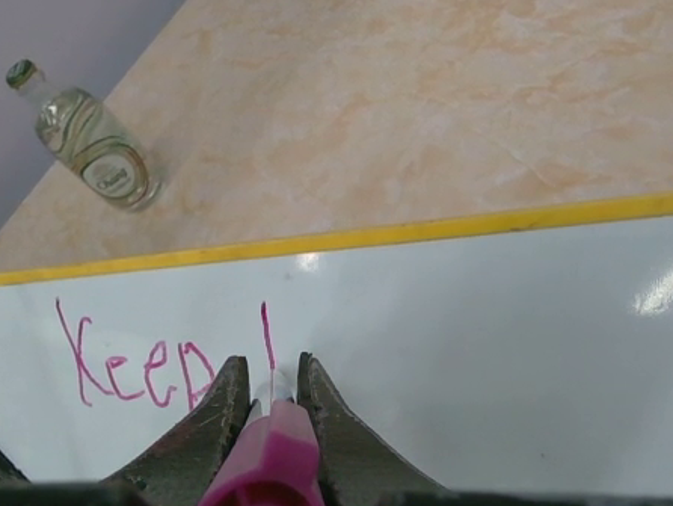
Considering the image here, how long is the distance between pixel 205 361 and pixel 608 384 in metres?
0.137

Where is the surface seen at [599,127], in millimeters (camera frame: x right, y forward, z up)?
(185, 435, 88)

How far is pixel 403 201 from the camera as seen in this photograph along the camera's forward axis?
1.535ft

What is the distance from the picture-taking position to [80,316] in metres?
0.243

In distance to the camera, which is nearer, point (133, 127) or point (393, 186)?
point (393, 186)

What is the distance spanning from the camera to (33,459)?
27.2 centimetres

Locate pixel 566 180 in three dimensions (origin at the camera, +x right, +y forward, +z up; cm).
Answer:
(15.8, 42.2, 4.9)

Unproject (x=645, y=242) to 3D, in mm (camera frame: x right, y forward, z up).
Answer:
(82, 164, 3)

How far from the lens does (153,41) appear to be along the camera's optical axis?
2.528 feet

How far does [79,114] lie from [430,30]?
1.068ft

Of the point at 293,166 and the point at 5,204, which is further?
the point at 5,204

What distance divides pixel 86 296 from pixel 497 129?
0.343 meters

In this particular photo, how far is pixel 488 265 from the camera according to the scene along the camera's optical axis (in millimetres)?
178

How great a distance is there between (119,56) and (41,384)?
25.36 inches

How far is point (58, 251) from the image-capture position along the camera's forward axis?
610 millimetres

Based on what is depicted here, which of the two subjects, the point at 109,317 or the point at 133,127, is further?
the point at 133,127

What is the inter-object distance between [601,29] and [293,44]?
0.979ft

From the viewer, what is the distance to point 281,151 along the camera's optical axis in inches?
21.79

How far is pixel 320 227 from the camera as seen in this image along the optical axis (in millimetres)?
491

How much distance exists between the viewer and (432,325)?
0.186m

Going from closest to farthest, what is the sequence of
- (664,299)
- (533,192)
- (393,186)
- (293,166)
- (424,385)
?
1. (664,299)
2. (424,385)
3. (533,192)
4. (393,186)
5. (293,166)

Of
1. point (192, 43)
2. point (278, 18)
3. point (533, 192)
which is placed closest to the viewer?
point (533, 192)

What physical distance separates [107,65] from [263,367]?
70.1 cm
